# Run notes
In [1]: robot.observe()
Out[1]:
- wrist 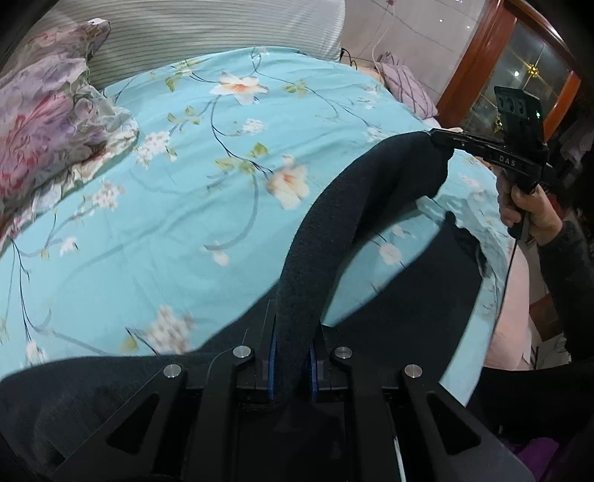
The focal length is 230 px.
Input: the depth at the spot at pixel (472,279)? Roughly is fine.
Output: roughly 23 centimeters
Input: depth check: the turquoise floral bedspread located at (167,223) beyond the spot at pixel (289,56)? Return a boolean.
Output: false
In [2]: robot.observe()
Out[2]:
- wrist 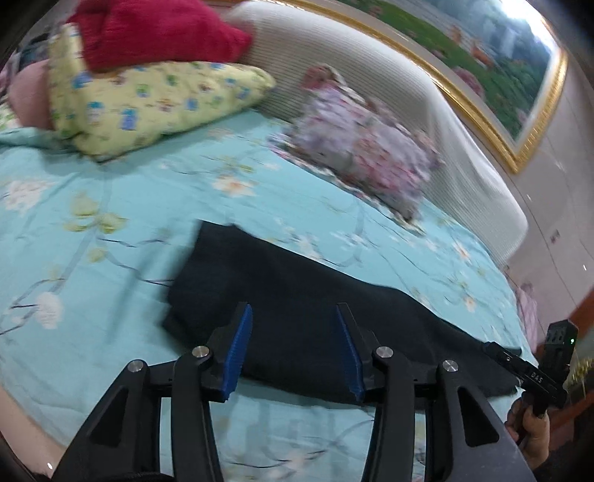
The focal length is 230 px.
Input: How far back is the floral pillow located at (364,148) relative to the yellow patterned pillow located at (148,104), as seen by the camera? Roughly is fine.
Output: roughly 24 centimeters
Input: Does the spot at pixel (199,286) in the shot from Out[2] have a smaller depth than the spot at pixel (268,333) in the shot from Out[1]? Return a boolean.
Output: false
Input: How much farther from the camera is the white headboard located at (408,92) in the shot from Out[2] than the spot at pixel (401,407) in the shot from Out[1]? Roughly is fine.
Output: 40 centimeters
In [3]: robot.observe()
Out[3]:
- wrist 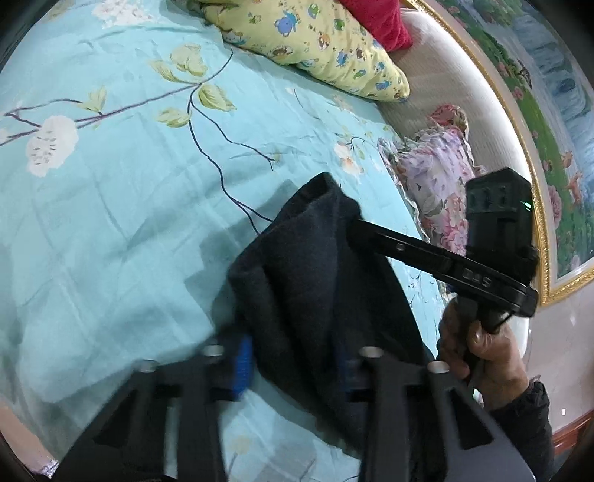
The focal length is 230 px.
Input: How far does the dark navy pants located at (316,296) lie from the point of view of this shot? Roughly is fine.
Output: roughly 10 centimeters
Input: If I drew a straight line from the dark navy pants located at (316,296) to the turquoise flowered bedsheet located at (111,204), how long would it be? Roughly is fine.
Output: roughly 10 centimeters
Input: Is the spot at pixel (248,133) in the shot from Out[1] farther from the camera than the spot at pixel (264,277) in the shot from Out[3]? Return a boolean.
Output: true
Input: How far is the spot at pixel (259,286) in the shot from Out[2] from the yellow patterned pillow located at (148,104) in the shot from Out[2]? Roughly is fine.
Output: roughly 33 centimeters
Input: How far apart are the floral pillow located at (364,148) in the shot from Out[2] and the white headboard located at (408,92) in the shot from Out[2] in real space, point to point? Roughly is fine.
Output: roughly 24 centimeters
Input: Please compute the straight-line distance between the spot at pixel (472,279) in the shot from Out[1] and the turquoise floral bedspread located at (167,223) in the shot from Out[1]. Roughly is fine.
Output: roughly 37 centimeters
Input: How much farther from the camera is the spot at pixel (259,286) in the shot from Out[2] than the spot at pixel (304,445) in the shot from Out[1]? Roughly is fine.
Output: 9 centimeters
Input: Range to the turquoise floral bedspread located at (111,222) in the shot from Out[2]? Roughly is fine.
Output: roughly 18 centimeters
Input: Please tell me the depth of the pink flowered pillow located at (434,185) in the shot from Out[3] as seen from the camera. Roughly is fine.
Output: roughly 41 centimeters
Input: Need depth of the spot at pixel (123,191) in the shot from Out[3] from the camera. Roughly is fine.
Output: roughly 8 centimeters
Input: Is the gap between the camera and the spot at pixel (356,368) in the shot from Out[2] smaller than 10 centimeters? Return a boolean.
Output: true
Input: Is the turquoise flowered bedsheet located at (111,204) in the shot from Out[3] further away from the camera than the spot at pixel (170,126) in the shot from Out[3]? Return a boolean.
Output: false
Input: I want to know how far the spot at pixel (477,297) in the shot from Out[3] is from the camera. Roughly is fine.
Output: roughly 11 centimeters
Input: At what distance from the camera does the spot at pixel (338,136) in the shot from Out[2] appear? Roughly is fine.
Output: roughly 48 centimeters
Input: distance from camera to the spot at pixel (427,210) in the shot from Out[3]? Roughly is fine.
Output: roughly 44 centimeters
